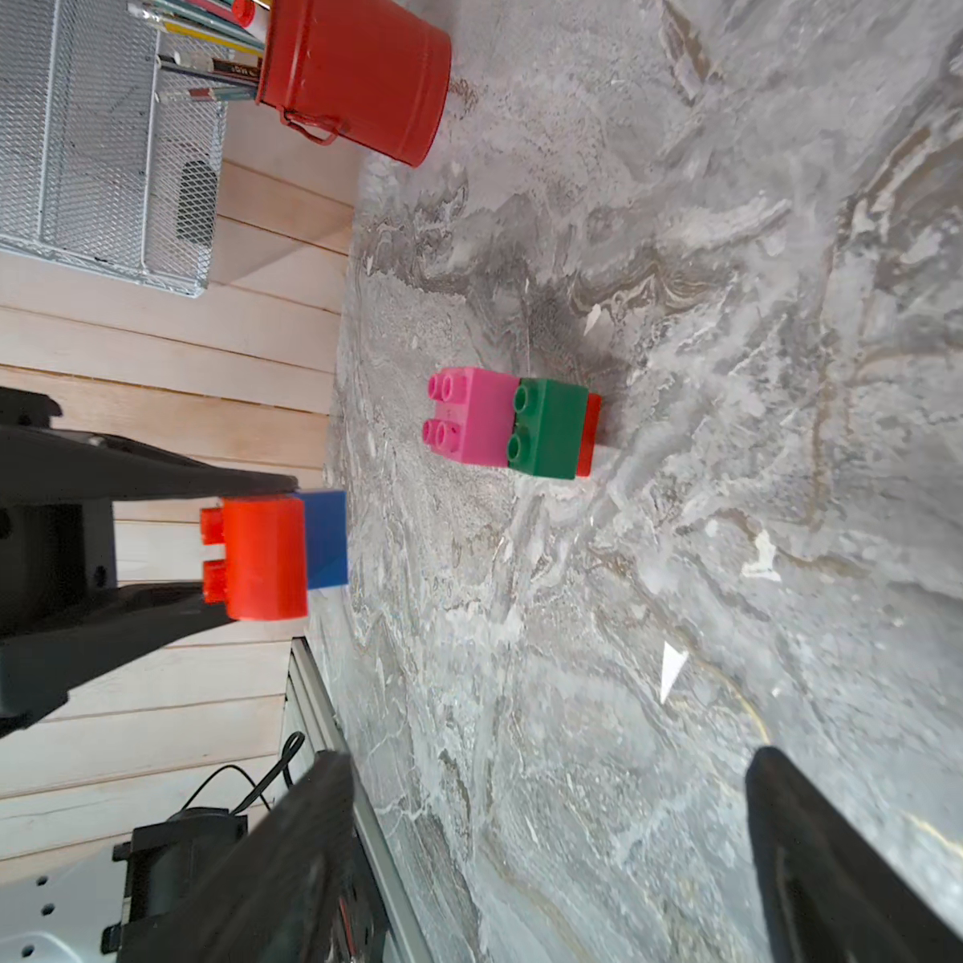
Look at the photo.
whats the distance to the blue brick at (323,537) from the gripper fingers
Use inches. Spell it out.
Five inches
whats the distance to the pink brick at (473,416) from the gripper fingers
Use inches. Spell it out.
Five inches
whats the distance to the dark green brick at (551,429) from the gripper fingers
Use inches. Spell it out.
Five inches
